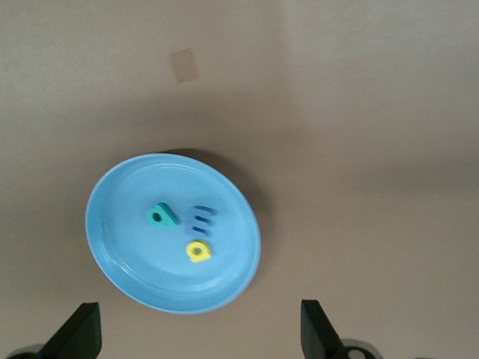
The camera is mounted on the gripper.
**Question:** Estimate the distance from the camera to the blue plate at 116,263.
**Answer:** Seen from the camera, the blue plate at 116,263 lies at a depth of 40.8 cm.

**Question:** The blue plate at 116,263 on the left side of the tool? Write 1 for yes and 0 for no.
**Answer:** 1

